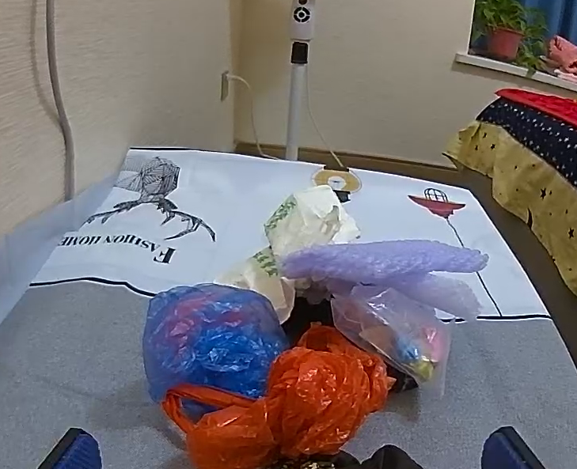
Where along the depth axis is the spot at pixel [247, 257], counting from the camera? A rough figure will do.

Its depth is about 47 cm.

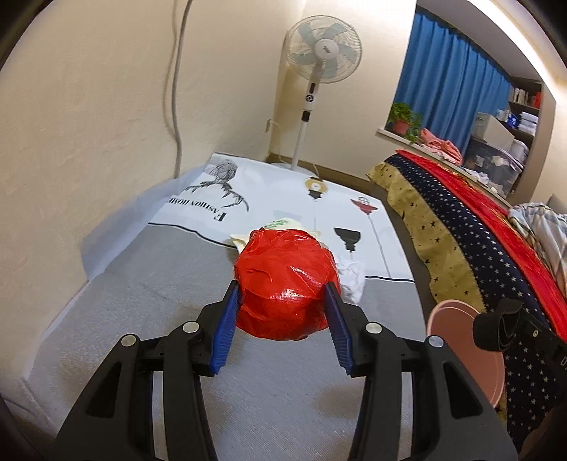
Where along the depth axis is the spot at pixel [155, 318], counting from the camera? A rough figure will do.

Its depth is about 20 cm.

